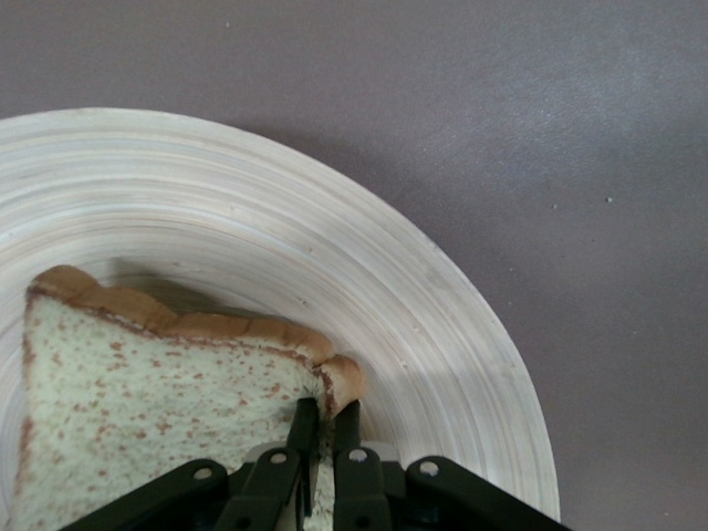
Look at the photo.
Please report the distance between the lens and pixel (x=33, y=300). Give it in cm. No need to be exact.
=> 14 cm
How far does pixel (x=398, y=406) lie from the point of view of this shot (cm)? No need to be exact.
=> 15 cm
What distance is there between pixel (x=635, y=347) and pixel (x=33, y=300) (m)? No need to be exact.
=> 0.22 m
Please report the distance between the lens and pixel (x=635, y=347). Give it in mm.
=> 174 mm
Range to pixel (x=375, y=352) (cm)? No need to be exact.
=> 15 cm
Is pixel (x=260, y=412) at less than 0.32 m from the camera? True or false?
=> true
